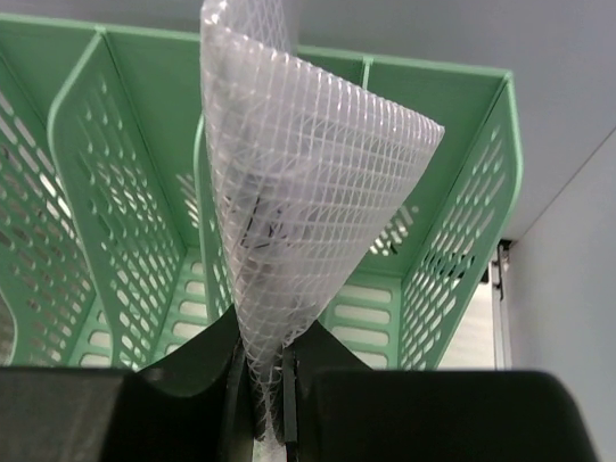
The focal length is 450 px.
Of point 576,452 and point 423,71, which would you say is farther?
point 423,71

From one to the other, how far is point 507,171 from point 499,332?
1.009 feet

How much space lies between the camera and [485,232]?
254 mm

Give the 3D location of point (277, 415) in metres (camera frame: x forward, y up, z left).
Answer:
(0.104, -0.044, 0.007)

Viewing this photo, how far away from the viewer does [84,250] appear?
0.28 meters

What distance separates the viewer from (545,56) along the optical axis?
1.093 feet

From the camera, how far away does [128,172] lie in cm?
32.3

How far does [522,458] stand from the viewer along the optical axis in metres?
0.03

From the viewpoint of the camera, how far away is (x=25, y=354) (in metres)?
0.35

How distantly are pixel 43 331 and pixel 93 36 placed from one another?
0.25m

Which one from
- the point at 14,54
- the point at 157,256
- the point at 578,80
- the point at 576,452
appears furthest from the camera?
the point at 157,256

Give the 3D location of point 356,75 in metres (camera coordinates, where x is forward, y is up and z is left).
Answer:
(0.268, 0.092, -0.029)

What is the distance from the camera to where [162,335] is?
0.44 meters

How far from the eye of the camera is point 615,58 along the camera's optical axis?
0.33m

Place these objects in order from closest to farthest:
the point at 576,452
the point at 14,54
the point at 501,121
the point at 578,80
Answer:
the point at 576,452
the point at 501,121
the point at 14,54
the point at 578,80

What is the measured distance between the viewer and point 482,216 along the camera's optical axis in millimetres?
262

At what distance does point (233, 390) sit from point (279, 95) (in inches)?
1.87

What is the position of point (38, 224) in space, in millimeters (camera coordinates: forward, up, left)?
(347, 5, 216)

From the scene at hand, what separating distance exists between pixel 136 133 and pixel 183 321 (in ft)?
0.67

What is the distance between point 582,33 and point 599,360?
243 millimetres

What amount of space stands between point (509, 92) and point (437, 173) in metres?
0.09

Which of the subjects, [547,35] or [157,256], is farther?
[157,256]

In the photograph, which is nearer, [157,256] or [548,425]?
[548,425]
